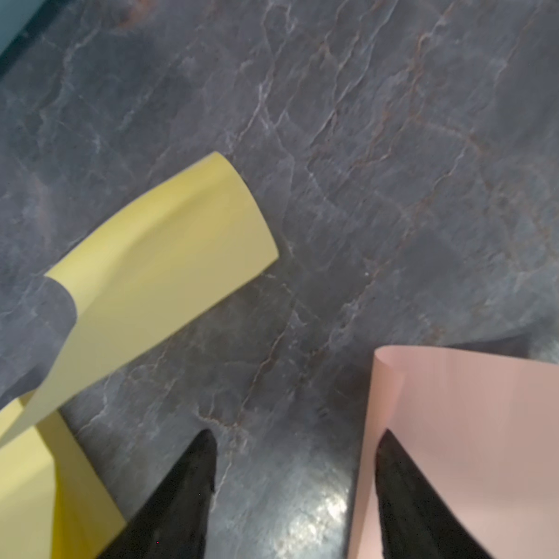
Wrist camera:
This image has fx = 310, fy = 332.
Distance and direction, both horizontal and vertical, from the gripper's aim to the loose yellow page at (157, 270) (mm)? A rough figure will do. 48 millimeters to the left / 39 millimeters up
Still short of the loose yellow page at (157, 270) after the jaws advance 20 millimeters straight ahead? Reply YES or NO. YES
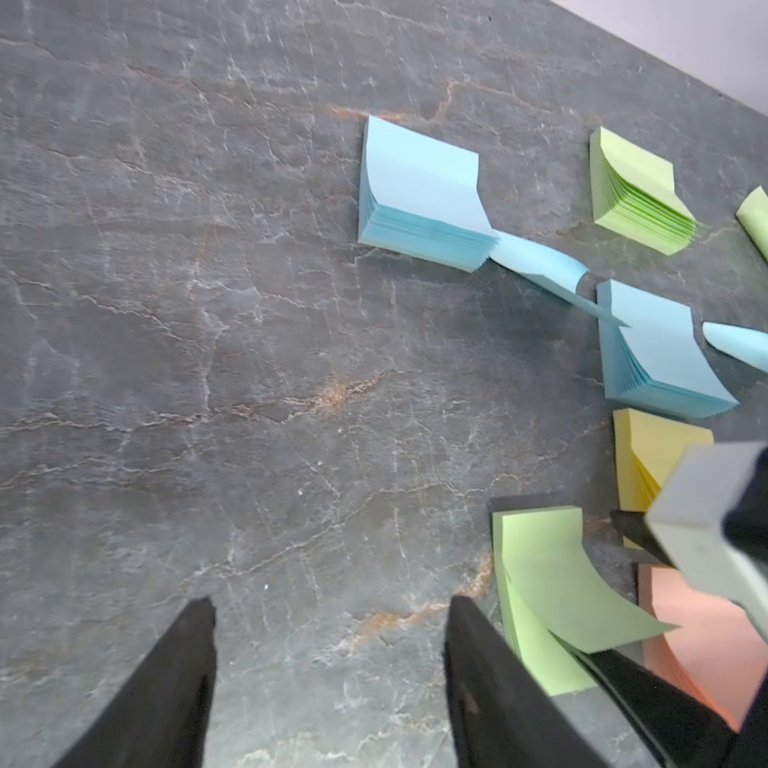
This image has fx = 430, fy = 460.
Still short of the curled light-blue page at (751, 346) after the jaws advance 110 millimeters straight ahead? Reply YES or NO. YES
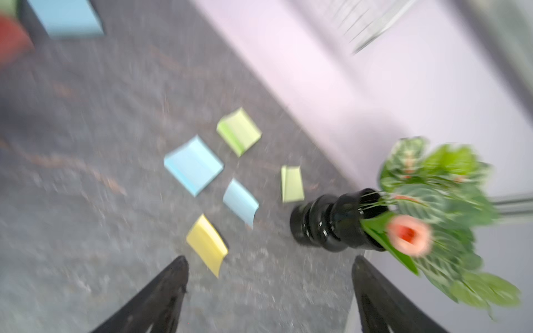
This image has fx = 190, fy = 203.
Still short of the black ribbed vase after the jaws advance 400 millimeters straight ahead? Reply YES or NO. NO
